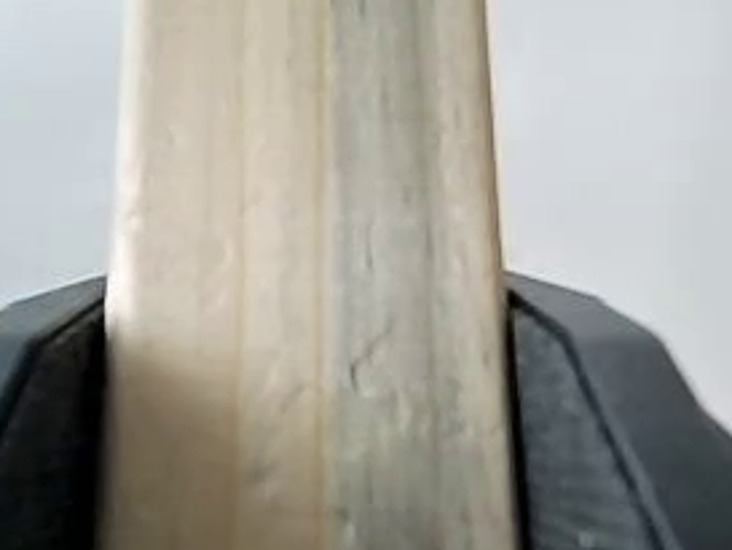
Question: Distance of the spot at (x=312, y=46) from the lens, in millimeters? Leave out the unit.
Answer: 88

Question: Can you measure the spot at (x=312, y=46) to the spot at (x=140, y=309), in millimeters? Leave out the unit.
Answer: 34

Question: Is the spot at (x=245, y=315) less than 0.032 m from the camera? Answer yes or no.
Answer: no

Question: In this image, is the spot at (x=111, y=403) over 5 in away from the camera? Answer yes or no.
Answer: no

